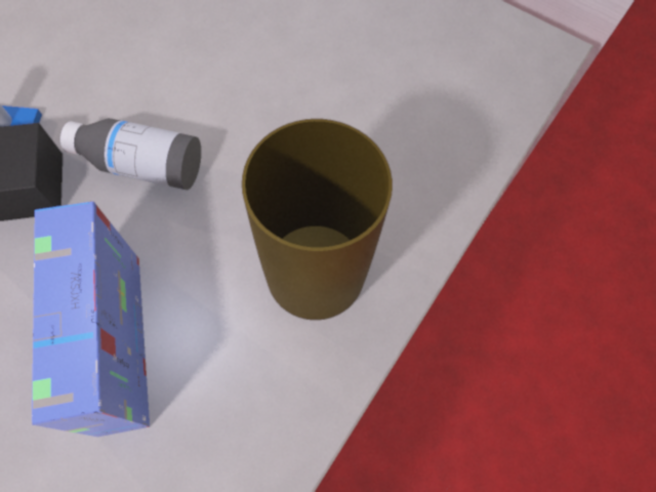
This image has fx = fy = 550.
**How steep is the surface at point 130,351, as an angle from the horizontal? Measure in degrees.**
90

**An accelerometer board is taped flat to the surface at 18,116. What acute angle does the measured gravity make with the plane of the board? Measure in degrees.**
90

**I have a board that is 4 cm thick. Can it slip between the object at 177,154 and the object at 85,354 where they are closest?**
Yes.

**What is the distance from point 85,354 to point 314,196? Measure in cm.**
22

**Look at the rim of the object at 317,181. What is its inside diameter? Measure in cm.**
9

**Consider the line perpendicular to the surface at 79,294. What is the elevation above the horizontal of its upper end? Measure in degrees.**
90

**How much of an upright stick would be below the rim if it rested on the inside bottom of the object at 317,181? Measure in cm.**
16

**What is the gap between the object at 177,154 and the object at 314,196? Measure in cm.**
10

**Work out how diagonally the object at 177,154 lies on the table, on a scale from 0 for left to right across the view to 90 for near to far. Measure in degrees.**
13

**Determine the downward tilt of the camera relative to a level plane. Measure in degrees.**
67

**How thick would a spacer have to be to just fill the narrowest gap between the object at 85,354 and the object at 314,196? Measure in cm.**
11

